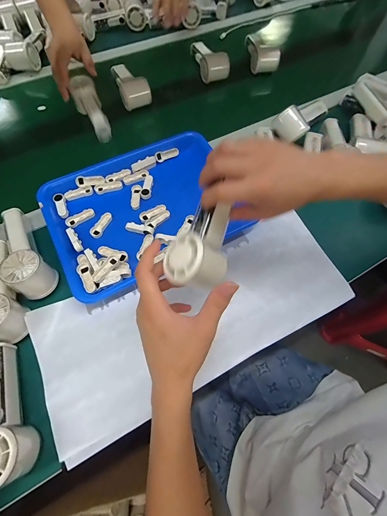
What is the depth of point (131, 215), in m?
0.430
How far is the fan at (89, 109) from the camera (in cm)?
53.6
